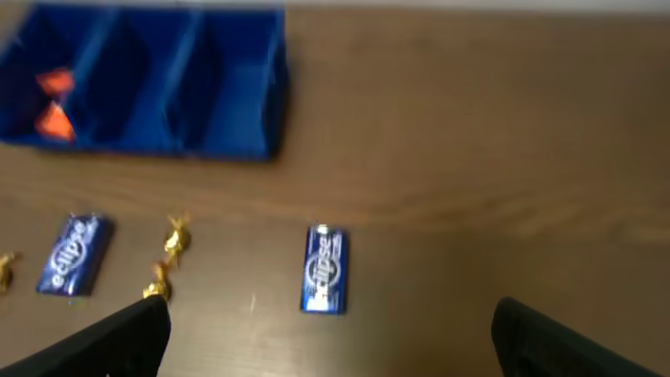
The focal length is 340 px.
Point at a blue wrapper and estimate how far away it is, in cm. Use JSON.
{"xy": [325, 279], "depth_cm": 30.7}
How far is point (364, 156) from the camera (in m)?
0.393
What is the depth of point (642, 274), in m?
0.329
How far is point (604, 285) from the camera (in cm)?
32.4
